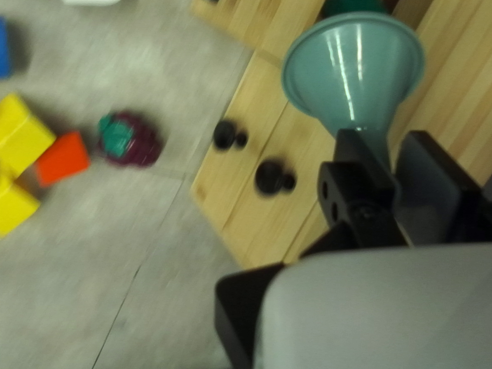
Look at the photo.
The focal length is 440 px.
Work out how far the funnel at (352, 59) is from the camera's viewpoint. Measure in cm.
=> 16.3
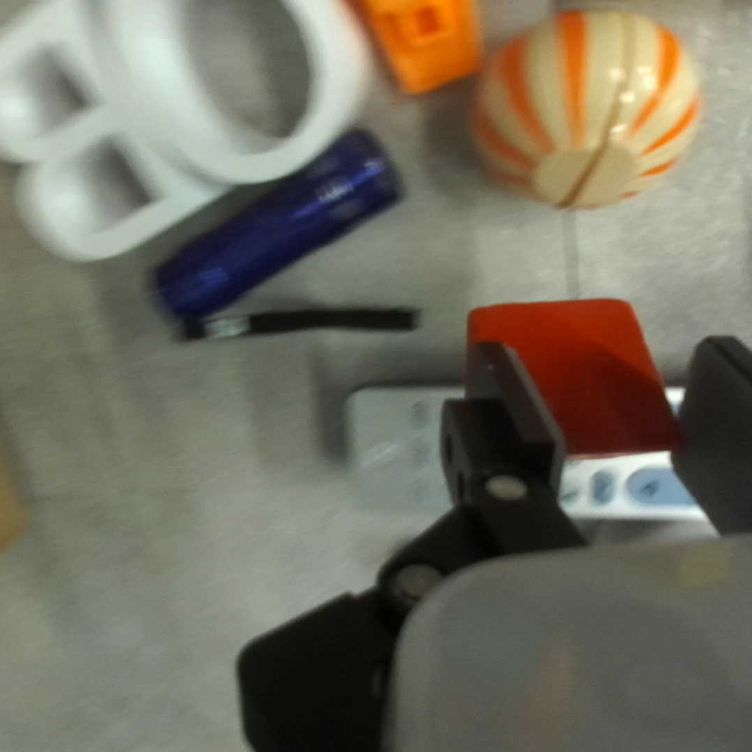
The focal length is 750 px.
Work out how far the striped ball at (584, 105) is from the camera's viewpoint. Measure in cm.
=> 16.4
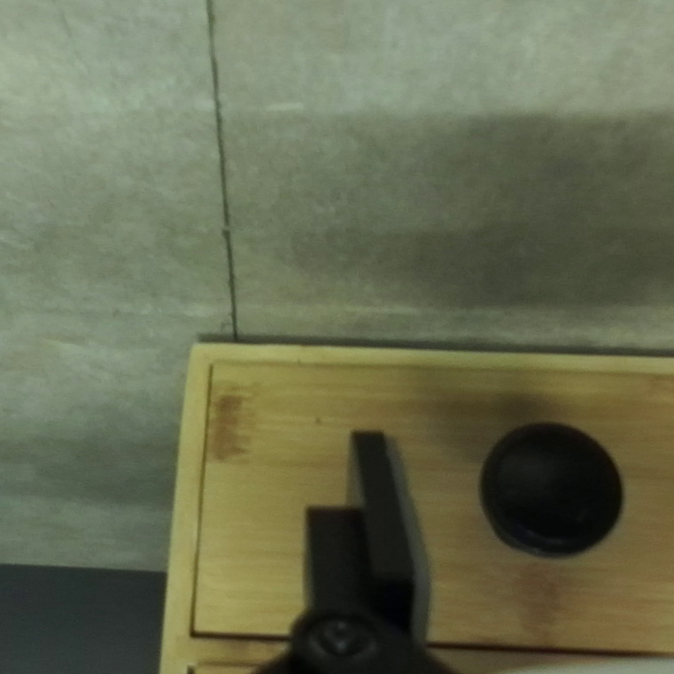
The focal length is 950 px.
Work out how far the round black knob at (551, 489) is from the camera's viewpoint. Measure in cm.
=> 20.3
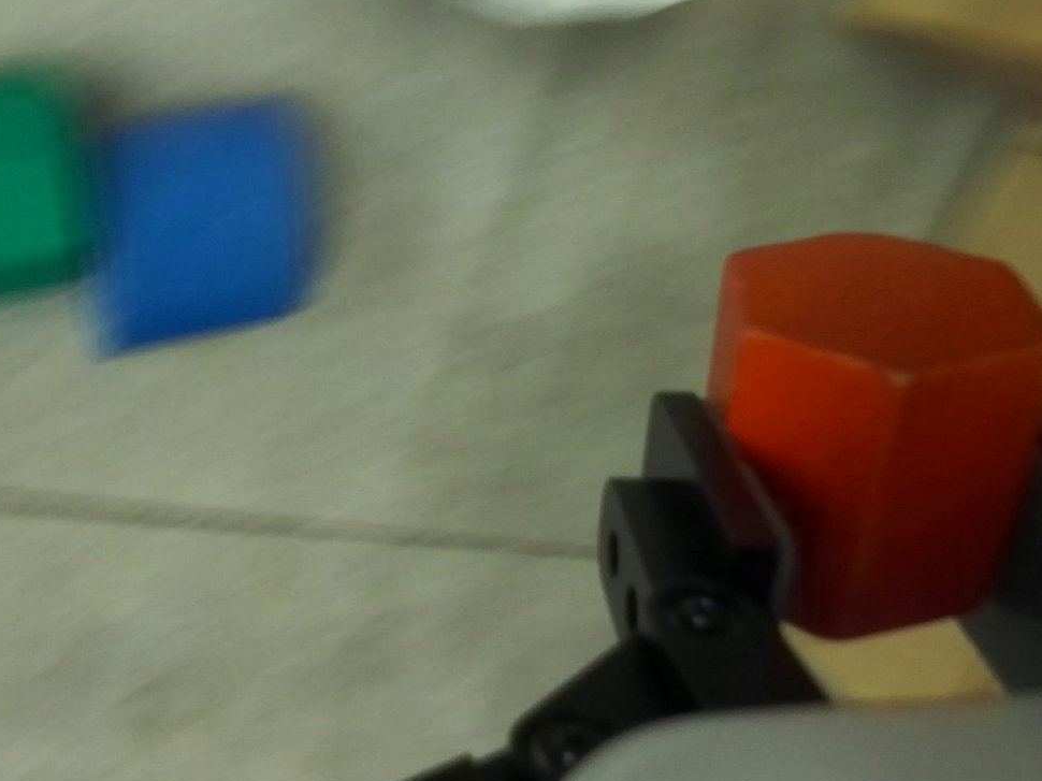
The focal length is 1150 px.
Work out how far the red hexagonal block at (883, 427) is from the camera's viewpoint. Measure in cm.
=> 13.1
